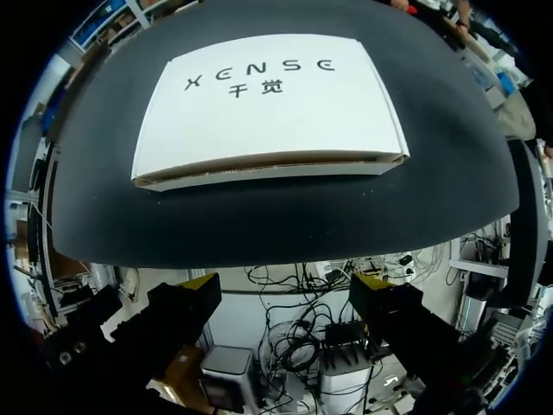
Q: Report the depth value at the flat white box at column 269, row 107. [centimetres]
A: About 10.3 centimetres
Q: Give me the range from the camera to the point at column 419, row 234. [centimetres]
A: About 13.4 centimetres
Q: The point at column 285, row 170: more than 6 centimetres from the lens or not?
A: Yep
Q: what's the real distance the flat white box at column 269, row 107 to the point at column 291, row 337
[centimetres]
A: About 92.6 centimetres
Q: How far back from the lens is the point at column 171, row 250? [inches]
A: About 5.5 inches
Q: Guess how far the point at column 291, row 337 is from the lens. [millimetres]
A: About 739 millimetres
